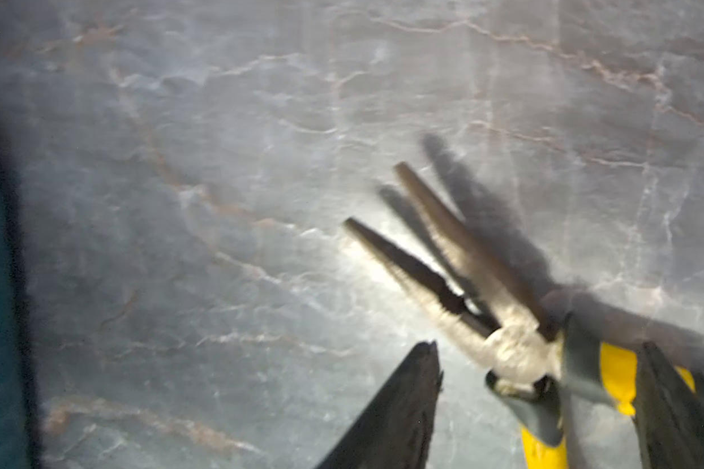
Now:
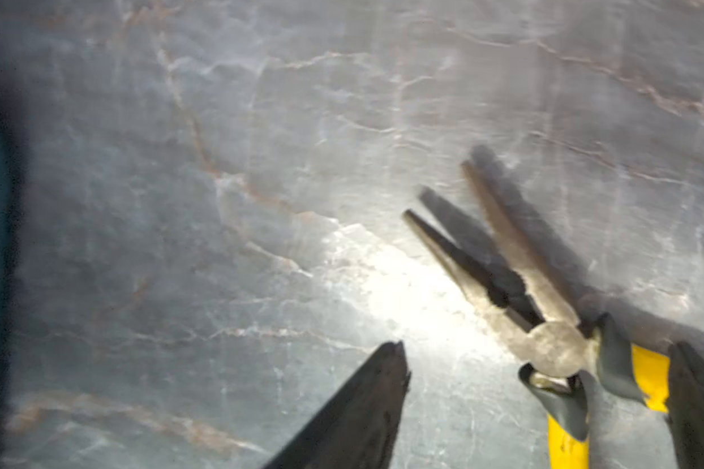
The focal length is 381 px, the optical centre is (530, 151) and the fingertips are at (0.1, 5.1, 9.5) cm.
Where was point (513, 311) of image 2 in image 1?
[469, 317]
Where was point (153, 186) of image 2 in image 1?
[126, 202]
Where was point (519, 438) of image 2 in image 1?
[499, 440]
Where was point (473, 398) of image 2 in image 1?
[448, 400]
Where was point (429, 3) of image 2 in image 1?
out of view
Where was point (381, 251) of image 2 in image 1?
[340, 255]
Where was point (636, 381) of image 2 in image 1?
[603, 384]
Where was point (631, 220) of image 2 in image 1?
[590, 209]
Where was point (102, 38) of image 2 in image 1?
[60, 62]
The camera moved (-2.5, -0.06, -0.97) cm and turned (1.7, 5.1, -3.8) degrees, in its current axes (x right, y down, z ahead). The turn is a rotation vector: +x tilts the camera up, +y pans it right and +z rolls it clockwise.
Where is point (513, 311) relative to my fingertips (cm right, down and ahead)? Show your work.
Same point in image 1: (469, 317)
Lens distortion: small
Without the rotation = (469, 317) rotated by (-1.7, -5.1, 3.8) degrees = (421, 328)
Shift in x = 421 - 513 = -92 px
Pixels from centre = 421 - 530 = -109 px
Depth = (focal length * move right - pixels from centre * move ahead) / shift = (381 * (-2.5) - (-109) * (-0.97)) / (-92) = (-952.5 - 105.73) / (-92) = -1058.23 / (-92) = 11.5 cm
Right of the camera ≈ -0.5 cm
Down from the camera ≈ 4.5 cm
From the fingertips = (right, down, depth) - fingertips = (-0.5, 4.5, 11.5) - (0.1, 5.1, 9.5) = (-0.6, -0.6, 2.0) cm
Between the fingers? no
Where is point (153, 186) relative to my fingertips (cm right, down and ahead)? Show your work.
Same point in image 1: (126, 202)
Lens distortion: small
Without the rotation = (126, 202) rotated by (-1.7, -5.1, 3.8) degrees = (41, 189)
Shift in x = 41 - 153 = -112 px
Pixels from centre = 41 - 530 = -489 px
Depth = (focal length * move right - pixels from centre * move ahead) / shift = (381 * (-2.5) - (-489) * (-0.97)) / (-112) = (-952.5 - 474.33) / (-112) = -1426.83 / (-112) = 12.7 cm
Right of the camera = (x - centre x) * depth / focal length = (153 - 530) * 12.7 / 381 = -12.6 cm
Down from the camera = (y - centre y) * depth / focal length = (186 - 151) * 12.7 / 381 = 1.2 cm
From the fingertips = (right, down, depth) - fingertips = (-12.6, 1.2, 12.7) - (0.1, 5.1, 9.5) = (-12.7, -3.9, 3.2) cm
Between the fingers? no
